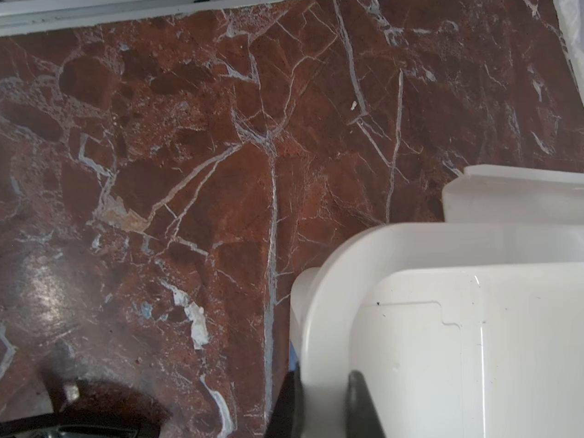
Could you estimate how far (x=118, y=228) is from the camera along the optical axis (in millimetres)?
240

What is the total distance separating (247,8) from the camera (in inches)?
10.48

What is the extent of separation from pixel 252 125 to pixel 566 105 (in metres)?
0.361

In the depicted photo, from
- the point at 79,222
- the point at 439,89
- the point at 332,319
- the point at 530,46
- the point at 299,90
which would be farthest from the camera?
the point at 530,46

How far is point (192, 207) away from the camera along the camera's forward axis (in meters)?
0.250

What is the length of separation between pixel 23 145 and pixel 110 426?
18.5cm

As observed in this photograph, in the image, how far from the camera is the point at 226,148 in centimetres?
25.7

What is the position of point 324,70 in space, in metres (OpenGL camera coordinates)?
(0.031, 0.125, -0.275)

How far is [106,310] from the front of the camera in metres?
0.236

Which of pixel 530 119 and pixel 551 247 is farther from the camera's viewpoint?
pixel 530 119

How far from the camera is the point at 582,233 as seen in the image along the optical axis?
102 millimetres

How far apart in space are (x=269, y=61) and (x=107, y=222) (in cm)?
17.2

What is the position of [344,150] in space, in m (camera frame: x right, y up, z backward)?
(0.049, 0.058, -0.273)

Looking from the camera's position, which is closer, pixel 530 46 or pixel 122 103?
pixel 122 103

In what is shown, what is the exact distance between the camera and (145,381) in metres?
0.237

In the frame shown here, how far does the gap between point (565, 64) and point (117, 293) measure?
507 mm

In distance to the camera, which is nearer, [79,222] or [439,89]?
[79,222]

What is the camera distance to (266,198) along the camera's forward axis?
0.260 m

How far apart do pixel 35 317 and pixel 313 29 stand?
11.61 inches

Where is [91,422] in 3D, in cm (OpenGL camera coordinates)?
(-12.3, -11.8, -21.0)

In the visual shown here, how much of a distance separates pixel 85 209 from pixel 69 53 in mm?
107

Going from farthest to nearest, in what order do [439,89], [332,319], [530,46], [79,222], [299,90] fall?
[530,46]
[439,89]
[299,90]
[79,222]
[332,319]

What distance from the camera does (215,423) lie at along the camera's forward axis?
9.56 inches
